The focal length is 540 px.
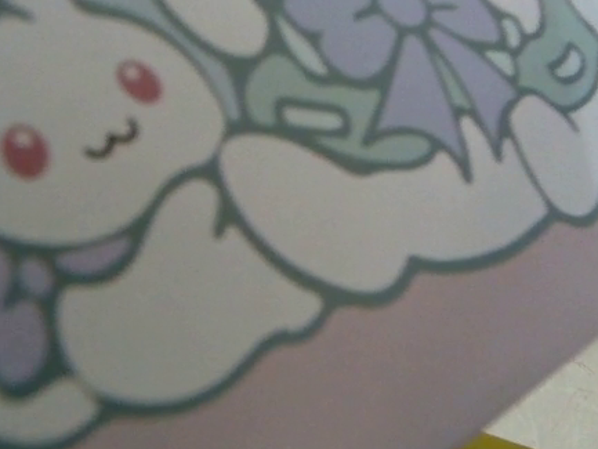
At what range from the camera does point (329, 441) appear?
0.192ft

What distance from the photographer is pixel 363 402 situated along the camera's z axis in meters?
0.060

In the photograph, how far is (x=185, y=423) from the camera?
5.1 centimetres

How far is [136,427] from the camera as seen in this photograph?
0.050 m

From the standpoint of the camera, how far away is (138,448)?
5.0cm

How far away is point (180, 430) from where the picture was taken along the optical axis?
51mm
